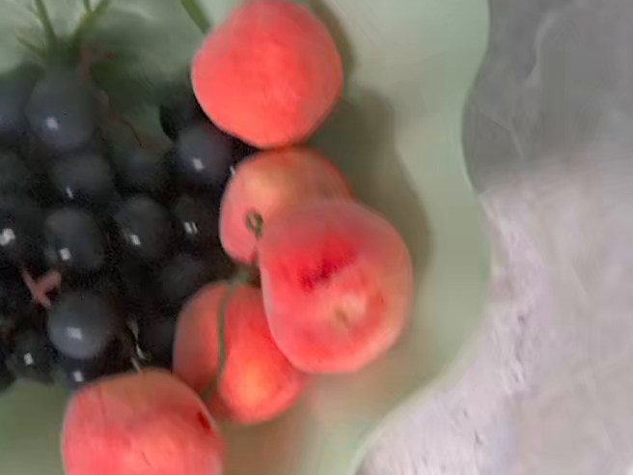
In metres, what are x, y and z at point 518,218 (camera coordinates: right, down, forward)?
(0.069, -0.005, 0.215)

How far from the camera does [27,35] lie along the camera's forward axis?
0.786 feet

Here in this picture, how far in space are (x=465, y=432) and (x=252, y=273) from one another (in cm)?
8.8

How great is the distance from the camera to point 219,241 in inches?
8.31

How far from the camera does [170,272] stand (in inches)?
8.05

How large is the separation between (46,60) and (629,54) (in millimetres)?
197

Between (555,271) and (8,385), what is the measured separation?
0.178 metres

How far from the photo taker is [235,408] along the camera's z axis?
0.184m

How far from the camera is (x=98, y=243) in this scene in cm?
18.9

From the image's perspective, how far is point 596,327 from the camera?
205mm

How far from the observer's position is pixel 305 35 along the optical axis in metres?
0.192

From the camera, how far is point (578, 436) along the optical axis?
204 millimetres

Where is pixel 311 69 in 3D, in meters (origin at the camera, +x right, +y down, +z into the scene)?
(0.000, -0.044, 0.192)

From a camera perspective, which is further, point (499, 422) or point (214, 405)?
point (499, 422)

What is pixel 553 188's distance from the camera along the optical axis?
0.700 feet

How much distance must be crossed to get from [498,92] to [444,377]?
0.346 ft

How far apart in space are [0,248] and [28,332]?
2.5 centimetres

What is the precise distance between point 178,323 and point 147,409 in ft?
0.118

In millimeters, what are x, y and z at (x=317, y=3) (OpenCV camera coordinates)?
(2, -65, 207)
